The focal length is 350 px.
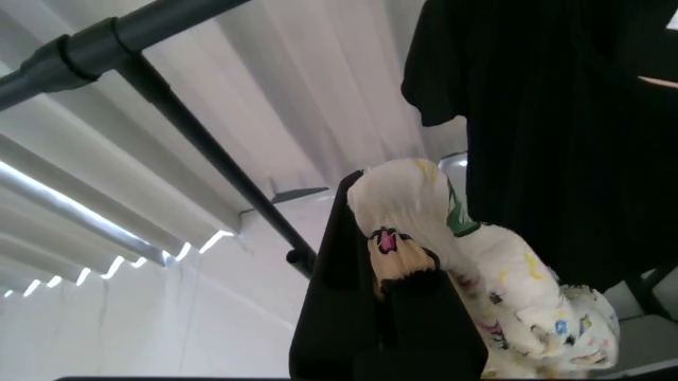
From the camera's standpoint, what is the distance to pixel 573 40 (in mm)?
299

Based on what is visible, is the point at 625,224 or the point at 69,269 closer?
the point at 625,224

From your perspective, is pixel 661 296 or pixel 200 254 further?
pixel 200 254

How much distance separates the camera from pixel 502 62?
0.37m

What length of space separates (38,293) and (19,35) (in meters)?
1.51

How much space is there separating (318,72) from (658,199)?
938 mm

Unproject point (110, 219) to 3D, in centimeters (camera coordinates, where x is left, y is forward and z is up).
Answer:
(91.3, 137.1, -11.3)

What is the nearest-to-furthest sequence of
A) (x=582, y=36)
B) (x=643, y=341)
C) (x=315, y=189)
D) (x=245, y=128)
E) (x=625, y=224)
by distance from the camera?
(x=582, y=36) → (x=625, y=224) → (x=643, y=341) → (x=245, y=128) → (x=315, y=189)

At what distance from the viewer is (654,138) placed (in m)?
0.33

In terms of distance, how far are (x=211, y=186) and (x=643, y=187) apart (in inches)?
55.22

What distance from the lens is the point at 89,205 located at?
1293mm

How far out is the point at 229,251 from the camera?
1555mm

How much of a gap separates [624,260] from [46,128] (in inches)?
56.48

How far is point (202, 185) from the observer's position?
1431 mm

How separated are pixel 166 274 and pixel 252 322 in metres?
0.55

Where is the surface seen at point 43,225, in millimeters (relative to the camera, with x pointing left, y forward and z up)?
(1247, 1441, -146)

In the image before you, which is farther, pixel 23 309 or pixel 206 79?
pixel 23 309

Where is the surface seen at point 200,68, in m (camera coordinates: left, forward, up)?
(0.422, 1.057, 0.382)

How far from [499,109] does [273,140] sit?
1.03 m

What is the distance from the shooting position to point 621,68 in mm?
293

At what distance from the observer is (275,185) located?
5.189 feet

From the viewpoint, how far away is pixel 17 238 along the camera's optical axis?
148.5 cm

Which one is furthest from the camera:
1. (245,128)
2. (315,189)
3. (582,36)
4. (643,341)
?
(315,189)
